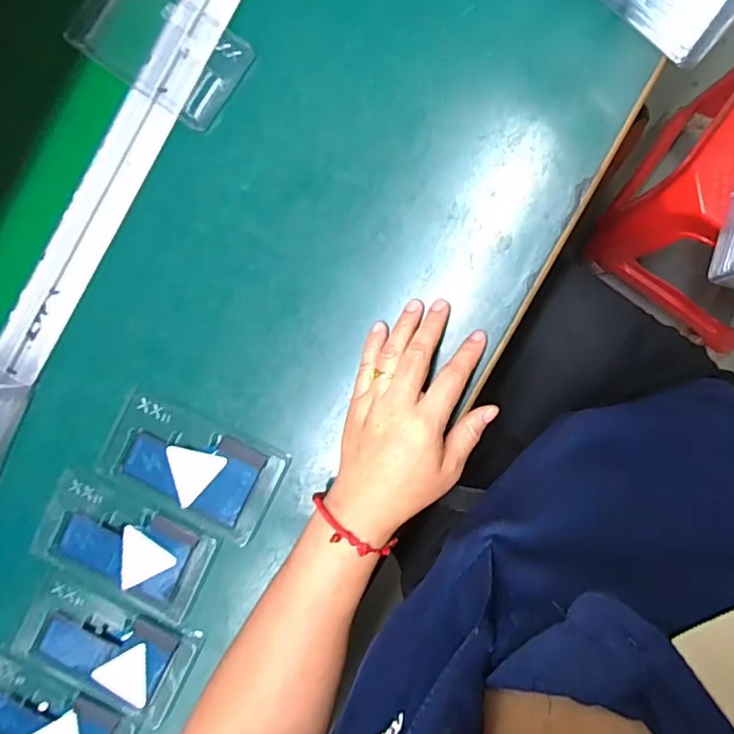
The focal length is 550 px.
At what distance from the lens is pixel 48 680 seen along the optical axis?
49.1cm

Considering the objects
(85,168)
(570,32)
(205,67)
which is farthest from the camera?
(85,168)

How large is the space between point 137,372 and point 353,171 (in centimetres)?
22.0

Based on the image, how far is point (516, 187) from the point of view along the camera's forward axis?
15.01 inches

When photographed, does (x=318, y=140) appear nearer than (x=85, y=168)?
Yes

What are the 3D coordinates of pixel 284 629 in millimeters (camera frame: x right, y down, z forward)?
(-47, 168, 388)

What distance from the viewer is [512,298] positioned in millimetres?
392

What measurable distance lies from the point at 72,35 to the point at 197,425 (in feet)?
1.008

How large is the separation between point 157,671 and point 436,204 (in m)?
0.408

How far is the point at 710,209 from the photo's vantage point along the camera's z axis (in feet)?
1.894

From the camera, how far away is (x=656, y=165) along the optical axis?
0.886m

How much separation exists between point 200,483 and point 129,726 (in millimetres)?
199

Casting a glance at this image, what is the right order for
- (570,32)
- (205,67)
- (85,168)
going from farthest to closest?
(85,168) → (205,67) → (570,32)

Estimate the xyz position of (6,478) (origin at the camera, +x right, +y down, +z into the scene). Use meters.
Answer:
(-0.265, 0.081, 0.489)

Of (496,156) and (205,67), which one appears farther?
(205,67)

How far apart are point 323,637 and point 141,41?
44.8 centimetres

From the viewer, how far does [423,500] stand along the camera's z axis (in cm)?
38.0

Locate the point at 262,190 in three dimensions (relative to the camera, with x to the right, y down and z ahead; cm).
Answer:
(-7.3, -13.5, 42.4)

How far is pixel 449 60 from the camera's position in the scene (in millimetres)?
381

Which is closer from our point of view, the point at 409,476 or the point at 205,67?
the point at 409,476

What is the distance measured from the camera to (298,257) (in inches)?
16.69

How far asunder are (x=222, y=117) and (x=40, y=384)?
0.245 meters

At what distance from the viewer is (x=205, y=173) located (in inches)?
16.88
